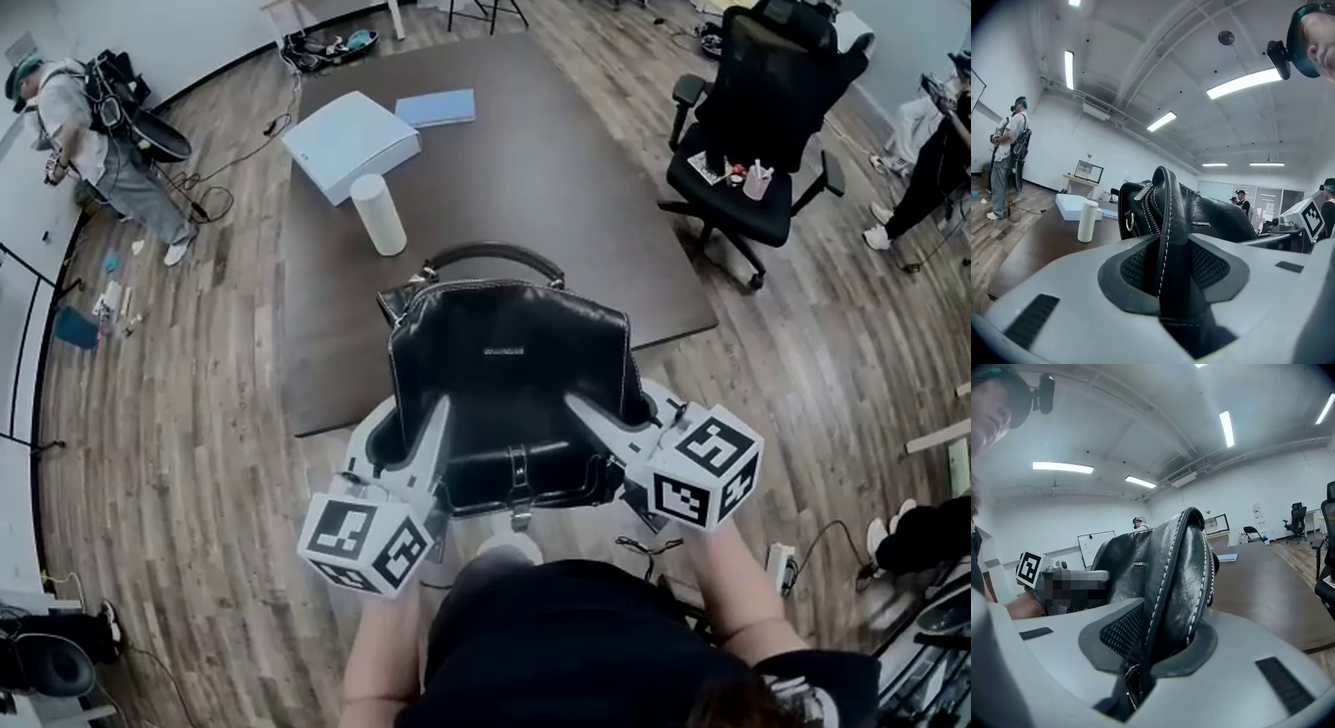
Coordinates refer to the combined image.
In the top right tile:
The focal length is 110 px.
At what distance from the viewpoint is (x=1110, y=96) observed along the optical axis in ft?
9.899

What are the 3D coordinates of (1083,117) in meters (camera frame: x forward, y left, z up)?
(3.312, 2.591, 2.309)

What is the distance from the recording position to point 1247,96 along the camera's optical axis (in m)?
1.545

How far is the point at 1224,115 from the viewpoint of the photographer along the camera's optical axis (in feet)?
8.018

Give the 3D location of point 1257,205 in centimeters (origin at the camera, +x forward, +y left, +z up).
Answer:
(315.4, -431.6, -101.0)

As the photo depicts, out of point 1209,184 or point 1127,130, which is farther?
point 1209,184

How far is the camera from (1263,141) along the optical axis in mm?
2543

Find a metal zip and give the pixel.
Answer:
[1146, 203]

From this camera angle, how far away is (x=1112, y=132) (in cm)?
388.4

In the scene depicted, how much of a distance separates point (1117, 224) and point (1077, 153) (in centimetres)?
375.5

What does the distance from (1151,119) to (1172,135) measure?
1259mm

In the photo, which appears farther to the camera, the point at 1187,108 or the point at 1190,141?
the point at 1190,141

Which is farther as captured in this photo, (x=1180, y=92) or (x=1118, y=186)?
(x=1118, y=186)

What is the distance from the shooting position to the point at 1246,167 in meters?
3.955

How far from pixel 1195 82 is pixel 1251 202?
16.152ft

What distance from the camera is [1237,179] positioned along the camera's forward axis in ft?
13.845

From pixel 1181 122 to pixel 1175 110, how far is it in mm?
585

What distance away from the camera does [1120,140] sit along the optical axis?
4.053 m
